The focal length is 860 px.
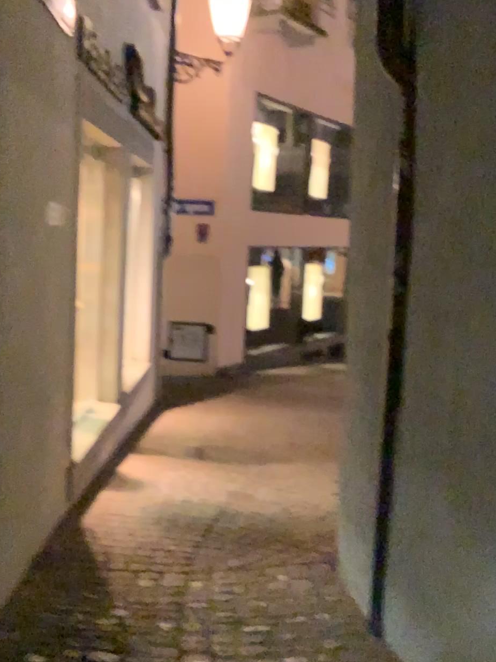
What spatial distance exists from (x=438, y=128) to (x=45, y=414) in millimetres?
2414

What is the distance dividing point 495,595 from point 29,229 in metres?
2.34

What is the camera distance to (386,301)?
122 inches

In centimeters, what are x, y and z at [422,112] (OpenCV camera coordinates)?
(56, -69, 275)

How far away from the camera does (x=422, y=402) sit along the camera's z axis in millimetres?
2789

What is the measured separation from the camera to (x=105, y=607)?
335 centimetres

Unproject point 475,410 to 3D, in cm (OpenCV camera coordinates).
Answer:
(63, 22, 243)

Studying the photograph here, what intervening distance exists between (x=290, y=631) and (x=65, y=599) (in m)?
0.90

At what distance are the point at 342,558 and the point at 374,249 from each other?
1.18m

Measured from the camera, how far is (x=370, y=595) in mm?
3207

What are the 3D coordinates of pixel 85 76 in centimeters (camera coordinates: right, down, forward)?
(-93, -146, 486)

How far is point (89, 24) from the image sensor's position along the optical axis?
4828mm

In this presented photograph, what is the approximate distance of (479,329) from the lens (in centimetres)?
240

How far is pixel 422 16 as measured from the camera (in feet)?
8.89

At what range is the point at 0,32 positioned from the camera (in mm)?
2985

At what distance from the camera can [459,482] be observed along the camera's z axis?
2521mm

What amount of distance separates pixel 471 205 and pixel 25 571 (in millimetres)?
2438
